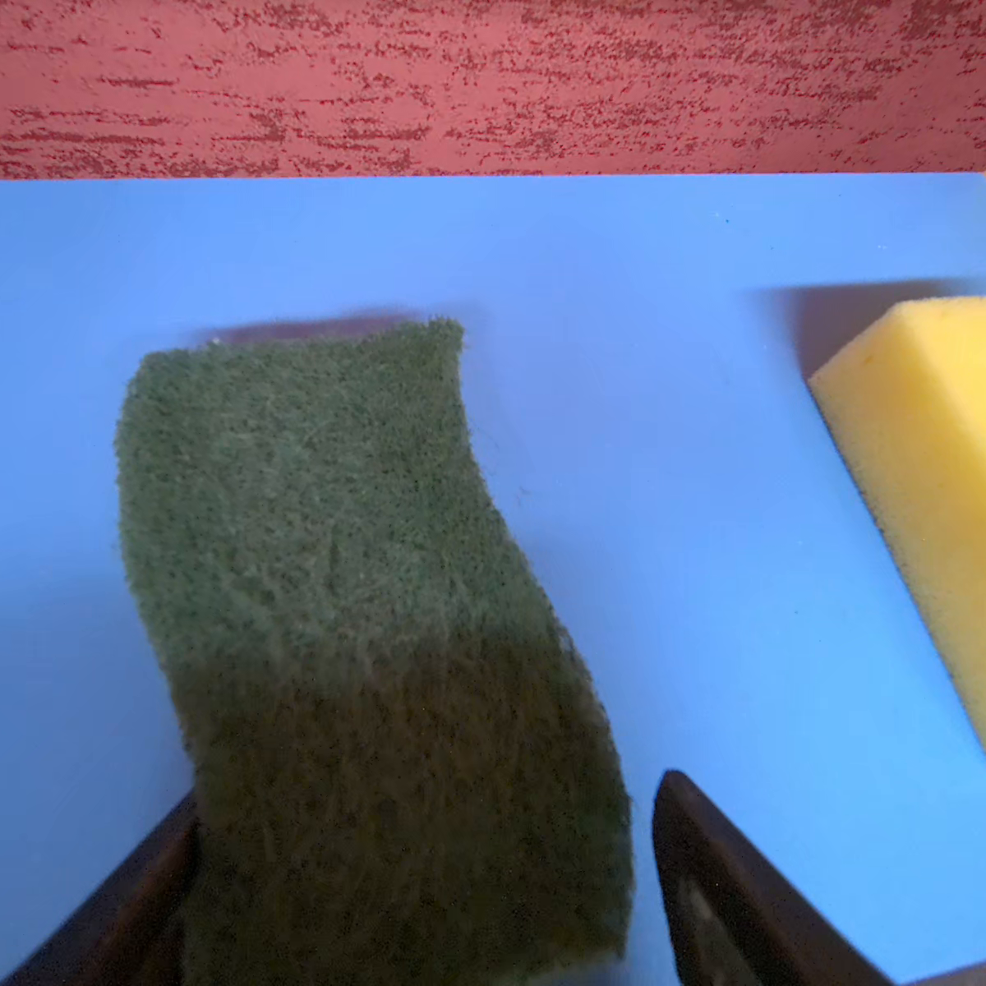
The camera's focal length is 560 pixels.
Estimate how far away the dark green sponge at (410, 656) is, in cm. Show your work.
Actual span ~ 6.6 cm
Opposite edges: (170, 692), (568, 634)
Apparent span = sqrt((568 - 170)**2 + (692 - 634)**2) = 402 px
Distance = focal length * actual span / apparent span = 560 * 6.6 / 402 = 9.2 cm
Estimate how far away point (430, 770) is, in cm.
8.7
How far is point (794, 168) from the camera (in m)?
0.395
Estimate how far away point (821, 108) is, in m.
0.358
